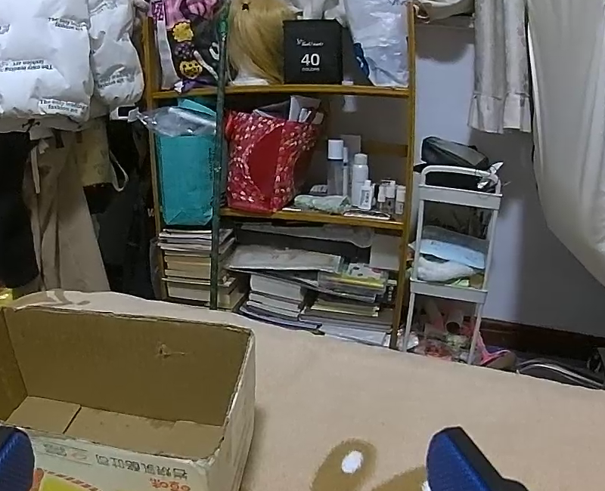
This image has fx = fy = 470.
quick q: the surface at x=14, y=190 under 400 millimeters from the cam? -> No
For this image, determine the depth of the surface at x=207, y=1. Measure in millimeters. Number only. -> 1093
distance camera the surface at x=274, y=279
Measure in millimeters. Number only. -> 1263
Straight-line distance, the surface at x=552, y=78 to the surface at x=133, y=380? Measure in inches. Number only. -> 36.9
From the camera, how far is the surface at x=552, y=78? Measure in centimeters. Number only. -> 83.0
